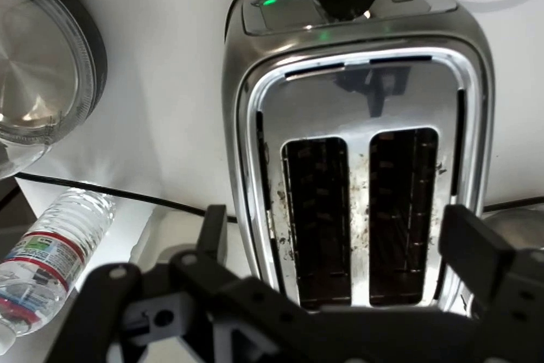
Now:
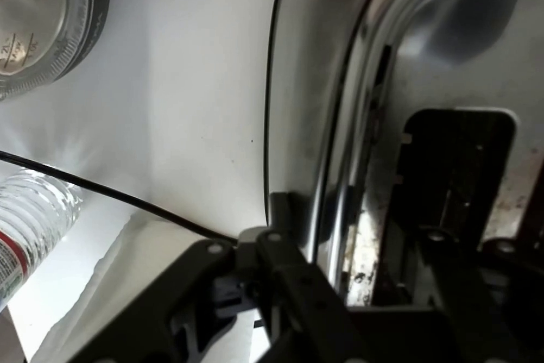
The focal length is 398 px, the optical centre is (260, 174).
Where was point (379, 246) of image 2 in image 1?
[288, 220]
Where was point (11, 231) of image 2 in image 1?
[69, 235]
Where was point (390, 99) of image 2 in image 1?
[268, 139]
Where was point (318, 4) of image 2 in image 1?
[223, 85]
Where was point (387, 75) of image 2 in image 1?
[263, 126]
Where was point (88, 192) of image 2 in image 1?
[118, 198]
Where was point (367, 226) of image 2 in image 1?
[277, 210]
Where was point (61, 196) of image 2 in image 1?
[98, 204]
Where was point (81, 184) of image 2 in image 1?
[112, 193]
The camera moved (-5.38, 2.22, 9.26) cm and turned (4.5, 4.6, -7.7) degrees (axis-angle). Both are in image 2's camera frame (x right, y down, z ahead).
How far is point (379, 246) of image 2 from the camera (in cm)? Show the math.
Match in image 1: (288, 220)
Lens distortion: small
Corrected for the turn = (288, 220) rotated by (-4.5, -4.6, 7.7) degrees = (248, 253)
Parallax in x = 248 - 379 = -131 px
Pixels from centre = 248 - 260 = -12 px
Depth = (focal length · move right - pixels from centre · move ahead) / parallax = (398 · (-5.38) - (-12) · 9.26) / (-131) = (-2141.24 - (-111.12)) / (-131) = -2030.12 / (-131) = 15.5 cm
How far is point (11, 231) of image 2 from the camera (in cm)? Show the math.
Match in image 1: (69, 235)
Lens distortion: small
Corrected for the turn = (69, 235) rotated by (-4.5, -4.6, 7.7) degrees = (16, 241)
Parallax in y = 241 - 231 = 10 px
Pixels from centre = 241 - 174 = 67 px
Depth = (focal length · move down - pixels from centre · move ahead) / parallax = (398 · 2.22 - 67 · 9.26) / 10 = (883.56 - 620.42) / 10 = 263.14 / 10 = 26.3 cm
